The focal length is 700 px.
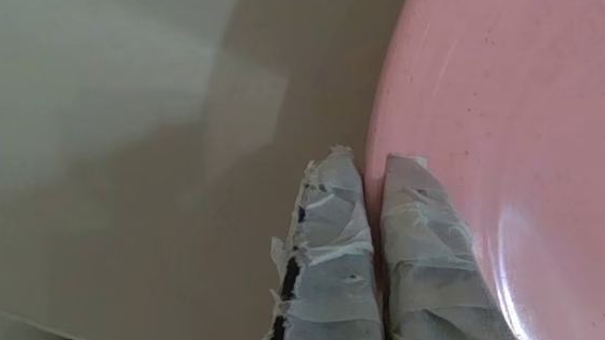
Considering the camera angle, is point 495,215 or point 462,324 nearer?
point 462,324

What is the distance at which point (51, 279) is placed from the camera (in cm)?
15.0

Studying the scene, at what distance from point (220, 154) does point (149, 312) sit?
0.127 feet

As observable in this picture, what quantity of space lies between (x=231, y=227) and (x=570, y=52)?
0.093 m

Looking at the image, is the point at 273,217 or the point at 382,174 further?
the point at 273,217

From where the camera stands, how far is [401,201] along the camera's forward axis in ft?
0.411

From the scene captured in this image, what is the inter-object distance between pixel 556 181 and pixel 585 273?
0.084ft

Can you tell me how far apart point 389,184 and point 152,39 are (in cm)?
5.9

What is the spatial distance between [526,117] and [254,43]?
0.223ft

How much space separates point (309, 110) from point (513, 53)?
0.167 ft

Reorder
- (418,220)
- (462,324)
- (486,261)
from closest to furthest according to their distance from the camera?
(462,324) → (418,220) → (486,261)

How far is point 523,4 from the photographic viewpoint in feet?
0.543

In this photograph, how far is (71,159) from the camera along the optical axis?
0.485 ft

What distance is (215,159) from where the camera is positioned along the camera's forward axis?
15.5 centimetres

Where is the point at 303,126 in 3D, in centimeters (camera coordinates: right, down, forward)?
(0.0, -1.0, 15.9)

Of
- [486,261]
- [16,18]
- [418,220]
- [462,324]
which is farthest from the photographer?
[486,261]

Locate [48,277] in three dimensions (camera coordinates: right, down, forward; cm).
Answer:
(-5.4, 2.3, 15.0)

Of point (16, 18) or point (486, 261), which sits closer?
point (16, 18)

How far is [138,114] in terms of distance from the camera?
5.90 inches

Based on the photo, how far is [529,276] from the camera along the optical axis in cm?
17.2

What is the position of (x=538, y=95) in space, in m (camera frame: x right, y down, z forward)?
(0.058, -0.018, 0.170)

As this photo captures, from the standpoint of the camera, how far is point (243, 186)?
0.515 ft

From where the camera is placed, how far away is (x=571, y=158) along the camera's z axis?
0.175 metres
